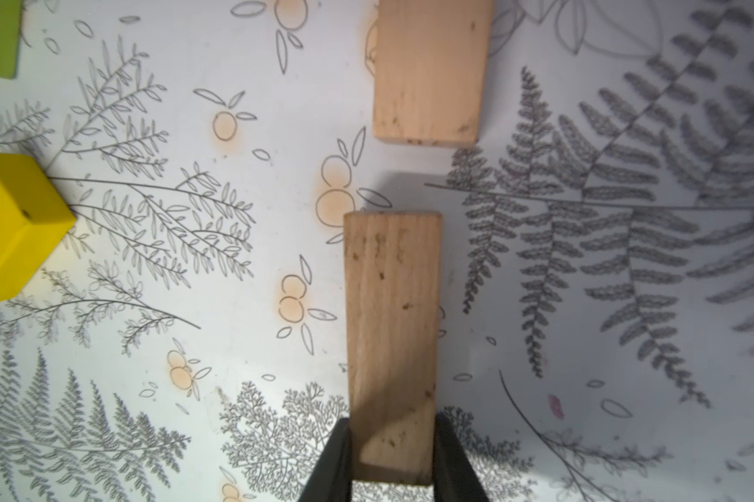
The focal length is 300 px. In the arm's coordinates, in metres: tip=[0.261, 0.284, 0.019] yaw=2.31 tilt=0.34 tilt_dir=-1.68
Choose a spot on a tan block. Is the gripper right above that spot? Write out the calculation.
Tan block: at (391, 328)
Spot straight below the gripper: (390, 434)
Offset right in the image ≈ 0.002 m
Offset up in the image ≈ 0.038 m
Image right, in the arm's axes = (cos(yaw), sin(yaw)) = (cos(2.31), sin(2.31)) = (-0.674, 0.739)
Image up, in the arm's axes = (-sin(yaw), cos(yaw)) = (-0.739, -0.674)
Move = offset right · image right + offset up · image up = 0.002 · (-0.674, 0.739) + 0.038 · (-0.739, -0.674) = (-0.029, -0.024) m
New position = tip + move = (0.261, 0.284) + (-0.029, -0.024) = (0.232, 0.260) m
Distance to move = √((-0.029)² + (-0.024)²) = 0.038 m
Lined up (within 0.02 m)? 0.038 ≥ 0.02, so no
